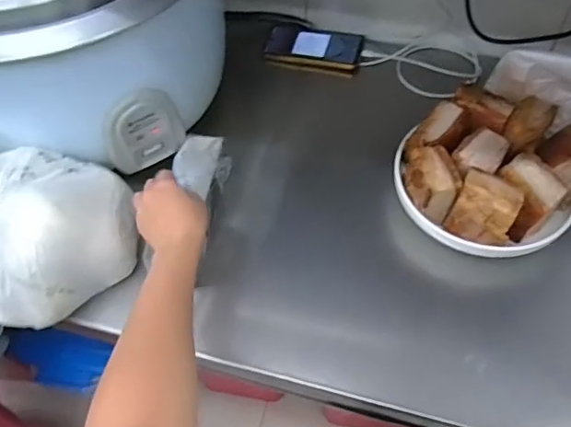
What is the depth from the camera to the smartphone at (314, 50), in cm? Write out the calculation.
Opposite edges: (267, 39), (360, 54)
Real span parallel to the image plane ≈ 15.7 cm
Apparent span = √((360 - 267)² + (54 - 39)²) = 94 px
Focal length ≈ 520 px
Distance from the camera = focal length × real span / apparent span = 520 × 15.7 / 94 = 86.9 cm
